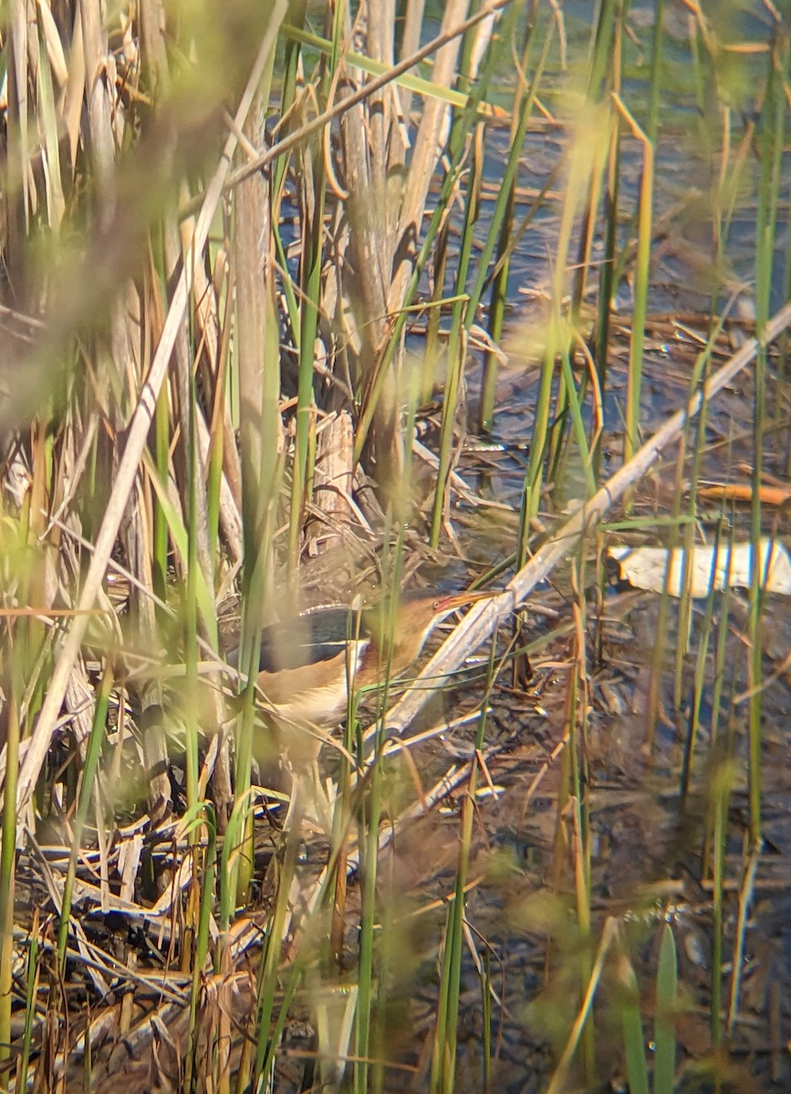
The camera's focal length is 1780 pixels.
- 0.8 metres: is the least bittern seen at <344, 651> farther than that from the camera?
A. Yes B. No
- A
- 2 metres: is the dry reed stalk seen at <138, 438> farther than that from the camera?
A. No B. Yes
- A
- 0.69 metres: is the spot at <479, 538> farther than that from the camera?
A. Yes B. No
- A
- 2.7 metres: is the spot at <631, 735> farther than that from the camera?
A. Yes B. No
- B
- 0.8 metres: is the spot at <484, 450> farther than that from the camera?
A. Yes B. No
- A
